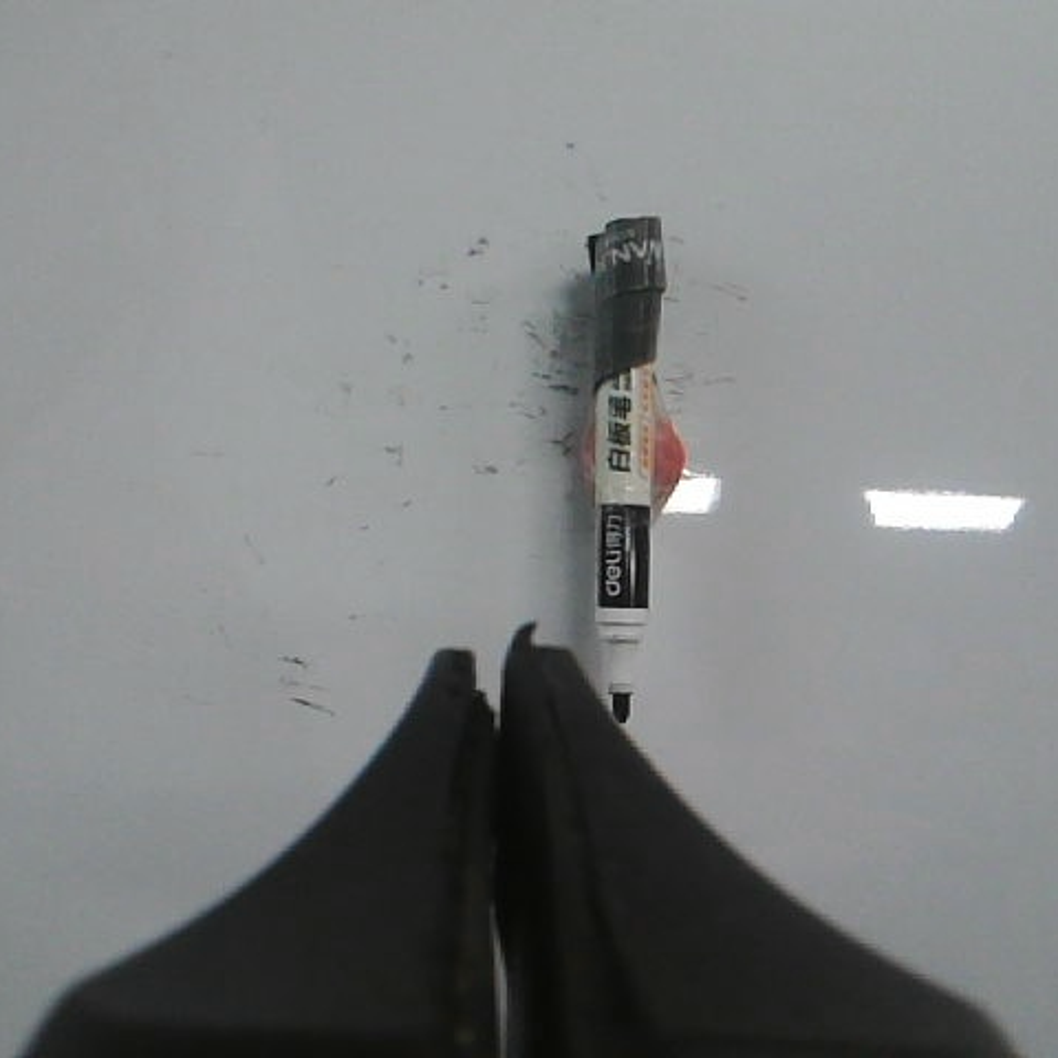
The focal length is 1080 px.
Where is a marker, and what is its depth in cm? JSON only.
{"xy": [627, 252], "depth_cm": 29.6}
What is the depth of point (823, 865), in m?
0.312
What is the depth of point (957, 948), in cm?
31.0
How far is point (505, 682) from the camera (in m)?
0.117
